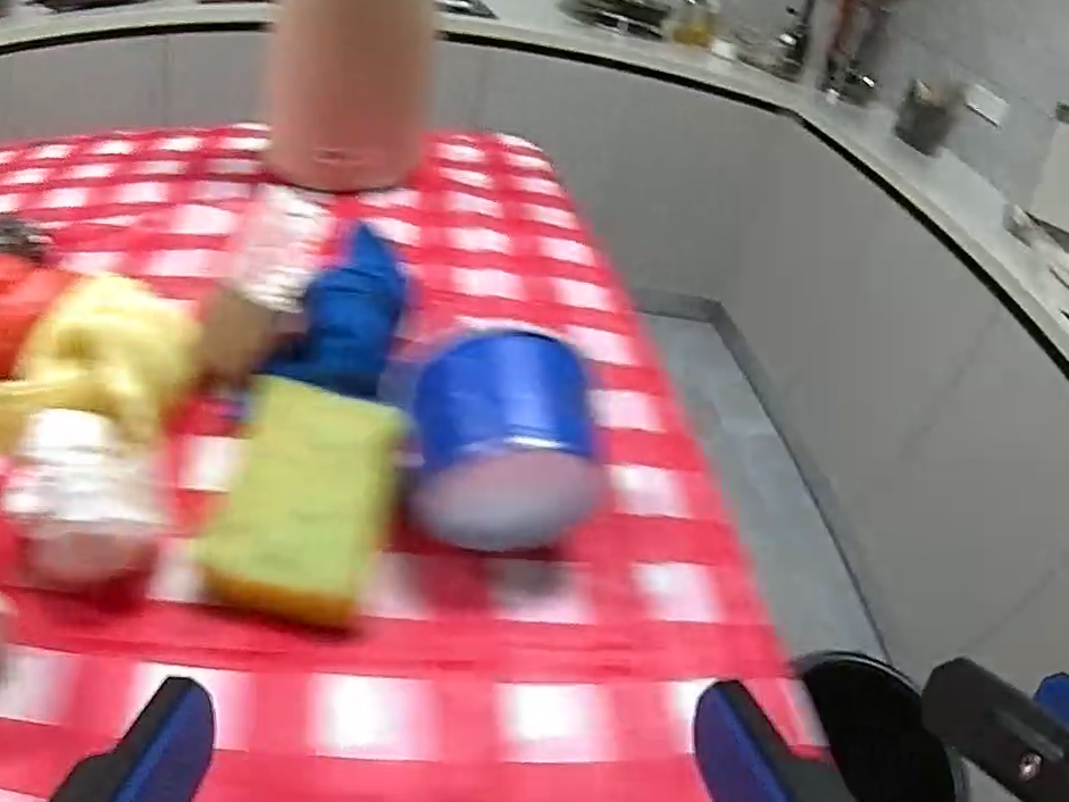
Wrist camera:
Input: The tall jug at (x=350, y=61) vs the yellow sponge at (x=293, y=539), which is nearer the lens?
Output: The yellow sponge.
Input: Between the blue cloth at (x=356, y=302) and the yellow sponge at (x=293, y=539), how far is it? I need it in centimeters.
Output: 12.5 centimeters.
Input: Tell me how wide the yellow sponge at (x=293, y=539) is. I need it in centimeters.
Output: 6.0 centimeters.
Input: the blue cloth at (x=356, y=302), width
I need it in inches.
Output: 1.8 inches.
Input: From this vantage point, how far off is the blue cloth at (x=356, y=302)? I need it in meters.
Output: 0.311 meters.
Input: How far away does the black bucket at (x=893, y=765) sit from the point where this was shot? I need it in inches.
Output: 20.0 inches.
